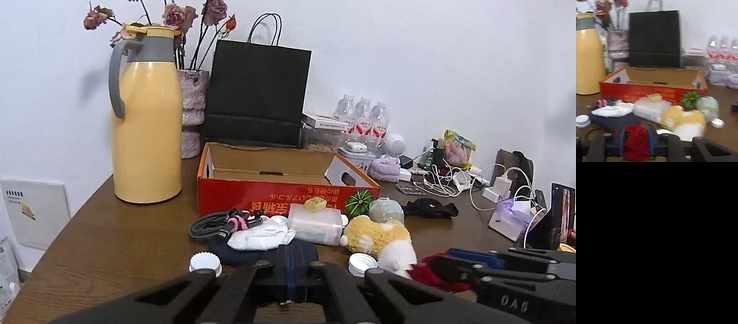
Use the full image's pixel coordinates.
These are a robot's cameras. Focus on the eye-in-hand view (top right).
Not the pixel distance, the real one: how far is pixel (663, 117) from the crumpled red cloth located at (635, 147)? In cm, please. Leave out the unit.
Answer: 22.3
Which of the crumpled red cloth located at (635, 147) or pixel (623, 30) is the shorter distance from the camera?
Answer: crumpled red cloth located at (635, 147)
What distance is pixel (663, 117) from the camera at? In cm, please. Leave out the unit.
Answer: 32.2
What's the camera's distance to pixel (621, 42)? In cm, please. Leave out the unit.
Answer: 71.0
